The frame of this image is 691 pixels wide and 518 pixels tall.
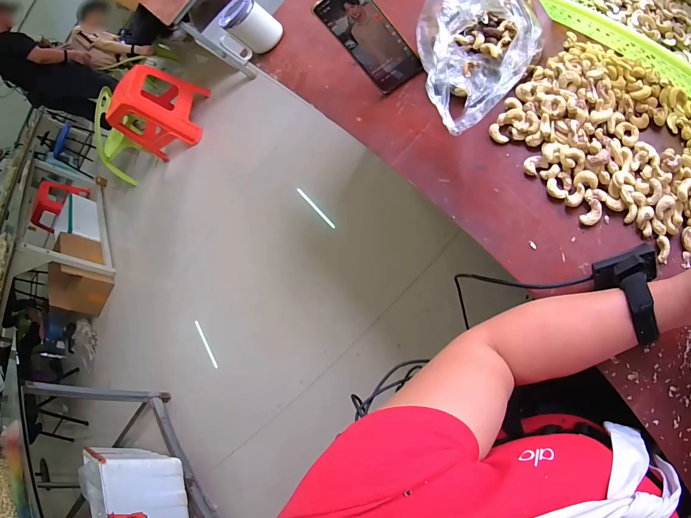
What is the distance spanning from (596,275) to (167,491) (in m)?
1.406

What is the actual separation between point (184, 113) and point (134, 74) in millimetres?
353

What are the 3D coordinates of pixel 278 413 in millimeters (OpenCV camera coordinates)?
(-217, 527, 1189)

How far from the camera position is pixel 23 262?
1.498 meters

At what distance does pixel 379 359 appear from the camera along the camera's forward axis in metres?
1.026

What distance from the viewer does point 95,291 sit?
1973mm

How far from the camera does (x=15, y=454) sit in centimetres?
67.9

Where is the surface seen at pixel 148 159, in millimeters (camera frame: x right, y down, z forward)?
(-1252, -633, 2109)

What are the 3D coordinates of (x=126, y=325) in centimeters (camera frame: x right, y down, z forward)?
(-124.0, 39.6, 187.1)

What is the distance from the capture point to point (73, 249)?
195.2 cm

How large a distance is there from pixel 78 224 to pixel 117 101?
3.761ft

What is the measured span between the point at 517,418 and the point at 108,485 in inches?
49.61

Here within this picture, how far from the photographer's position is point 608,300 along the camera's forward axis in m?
0.257

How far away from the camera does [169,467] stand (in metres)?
1.102

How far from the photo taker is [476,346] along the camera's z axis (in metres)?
0.313

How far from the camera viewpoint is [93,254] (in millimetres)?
2084
